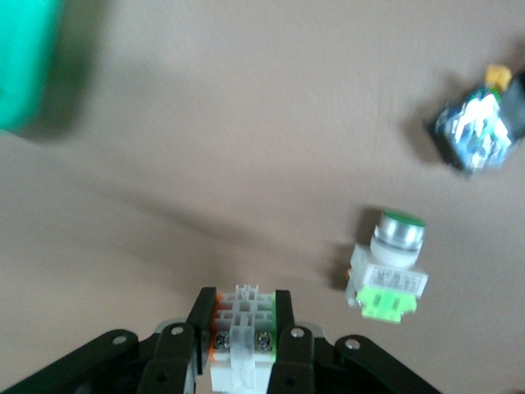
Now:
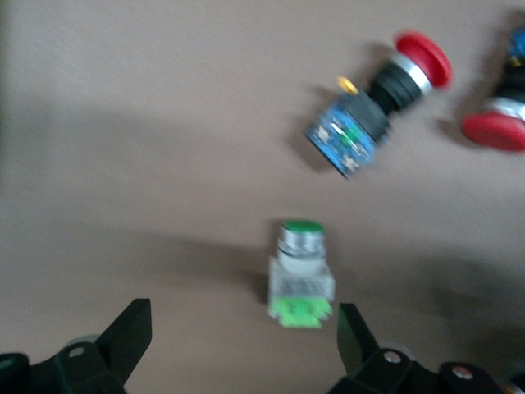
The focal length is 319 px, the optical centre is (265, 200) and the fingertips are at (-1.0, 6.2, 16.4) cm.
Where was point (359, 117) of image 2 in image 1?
[506, 111]
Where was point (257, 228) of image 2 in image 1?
[345, 213]
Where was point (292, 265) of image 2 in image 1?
[386, 256]
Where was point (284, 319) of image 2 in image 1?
[365, 310]
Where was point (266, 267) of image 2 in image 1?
[348, 254]
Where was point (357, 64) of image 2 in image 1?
[499, 55]
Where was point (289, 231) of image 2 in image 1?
[391, 221]
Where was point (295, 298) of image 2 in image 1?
[383, 291]
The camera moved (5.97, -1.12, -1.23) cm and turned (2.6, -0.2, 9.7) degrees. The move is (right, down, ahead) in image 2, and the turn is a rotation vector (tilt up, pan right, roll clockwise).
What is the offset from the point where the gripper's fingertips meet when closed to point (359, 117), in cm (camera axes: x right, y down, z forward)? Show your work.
Same point in image 1: (506, 111)
Lens distortion: small
Without the rotation = (506, 111) rotated by (-2.6, 0.2, -9.7) degrees = (487, 87)
Shift in x = 487 - 359 = 128 px
Pixels from centre = 487 - 265 = 222 px
Depth = (focal length * move right - pixels from centre * move ahead) / shift = (319 * 5.97 - 222 * (-1.23)) / 128 = (1904.43 - (-273.06)) / 128 = 2177.49 / 128 = 17.0 cm
Right of the camera = (x - centre x) * depth / focal length = (359 - 265) * 17.0 / 319 = 5.0 cm
Down from the camera = (y - centre y) * depth / focal length = (117 - 200) * 17.0 / 319 = -4.4 cm
Offset = (right, down, depth) - fingertips = (5.0, -4.4, 17.0) - (-1.0, 6.2, 16.4) = (6.0, -10.6, 0.6) cm
Between the fingers? no
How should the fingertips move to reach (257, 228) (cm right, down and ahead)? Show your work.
Same point in image 1: (345, 213)
Lens distortion: small
Without the rotation = (345, 213) rotated by (-2.6, 0.2, -9.7) degrees = (349, 214)
Shift in x = 349 - 257 = 92 px
Pixels from centre = 349 - 265 = 84 px
Depth = (focal length * move right - pixels from centre * move ahead) / shift = (319 * 5.97 - 84 * (-1.23)) / 92 = (1904.43 - (-103.32)) / 92 = 2007.75 / 92 = 21.8 cm
Right of the camera = (x - centre x) * depth / focal length = (257 - 265) * 21.8 / 319 = -0.5 cm
Down from the camera = (y - centre y) * depth / focal length = (228 - 200) * 21.8 / 319 = 1.9 cm
Offset = (right, down, depth) - fingertips = (-0.5, 1.9, 21.8) - (-1.0, 6.2, 16.4) = (0.5, -4.3, 5.4) cm
Between the fingers? no
